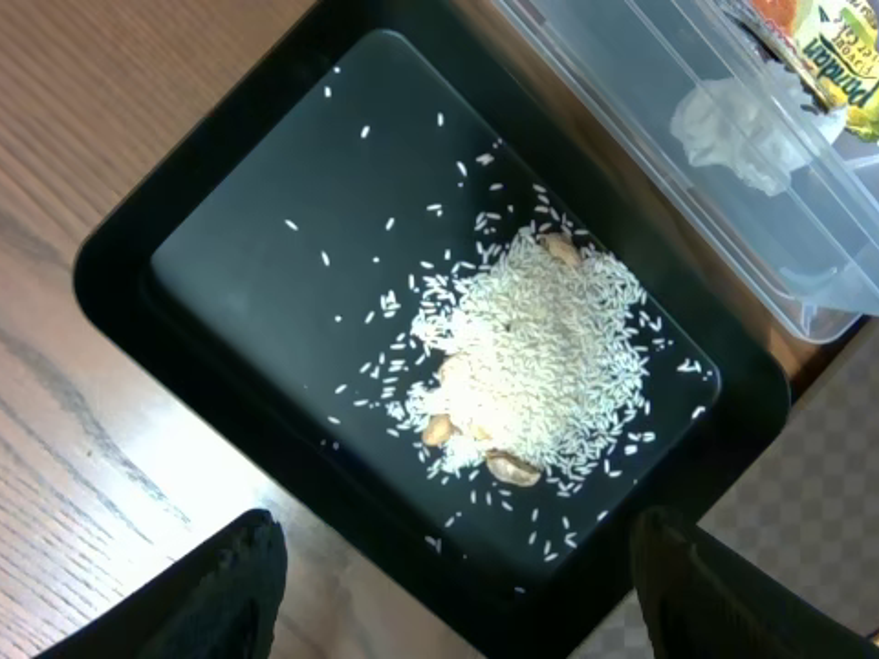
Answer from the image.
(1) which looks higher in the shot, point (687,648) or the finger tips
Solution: the finger tips
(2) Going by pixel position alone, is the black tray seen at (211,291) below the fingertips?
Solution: no
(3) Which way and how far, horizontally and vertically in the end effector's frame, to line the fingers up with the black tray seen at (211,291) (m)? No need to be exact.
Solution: left 0.11 meters / down 0.03 meters
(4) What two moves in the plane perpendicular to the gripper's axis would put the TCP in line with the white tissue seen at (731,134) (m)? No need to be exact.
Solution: right 0.11 meters / up 0.04 meters
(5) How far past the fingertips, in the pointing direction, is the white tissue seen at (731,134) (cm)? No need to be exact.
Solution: ~18 centimeters
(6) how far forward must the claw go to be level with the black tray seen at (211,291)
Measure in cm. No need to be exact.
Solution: ~18 centimeters
